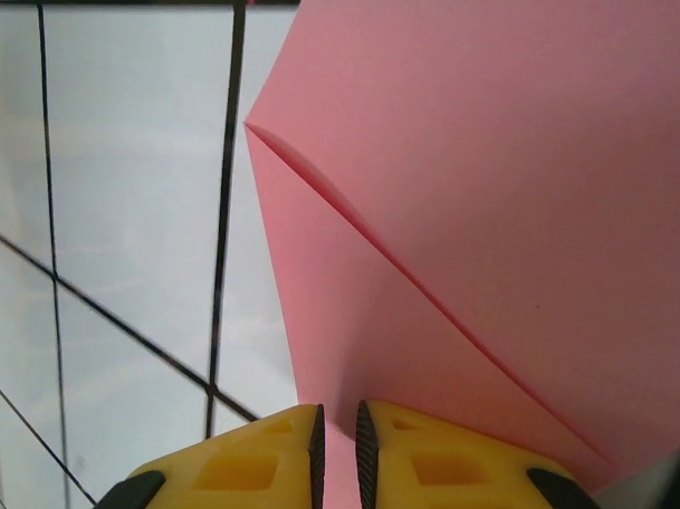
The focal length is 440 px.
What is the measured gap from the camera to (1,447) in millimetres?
270

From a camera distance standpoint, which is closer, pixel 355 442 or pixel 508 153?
pixel 508 153

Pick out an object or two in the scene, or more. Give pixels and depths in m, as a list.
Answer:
- paper (480, 191): 0.072 m

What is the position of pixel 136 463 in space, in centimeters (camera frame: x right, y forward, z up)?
(-7.7, 16.3, -7.9)

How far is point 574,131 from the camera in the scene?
2.47 inches

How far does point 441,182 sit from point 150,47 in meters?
0.090

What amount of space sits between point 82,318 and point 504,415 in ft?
0.524

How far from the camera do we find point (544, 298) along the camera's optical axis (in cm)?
6.9

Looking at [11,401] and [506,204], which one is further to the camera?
[11,401]

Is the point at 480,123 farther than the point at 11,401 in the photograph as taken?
No

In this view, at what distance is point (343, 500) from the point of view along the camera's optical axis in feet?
0.331

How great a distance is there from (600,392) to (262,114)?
0.082m

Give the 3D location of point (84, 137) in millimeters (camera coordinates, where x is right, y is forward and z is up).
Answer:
(-85, 145, 39)

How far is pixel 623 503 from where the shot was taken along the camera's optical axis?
67mm

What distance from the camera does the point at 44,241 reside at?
179 mm

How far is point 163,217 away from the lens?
0.126 metres

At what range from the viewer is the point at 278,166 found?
0.317 feet

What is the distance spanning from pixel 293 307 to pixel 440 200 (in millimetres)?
43
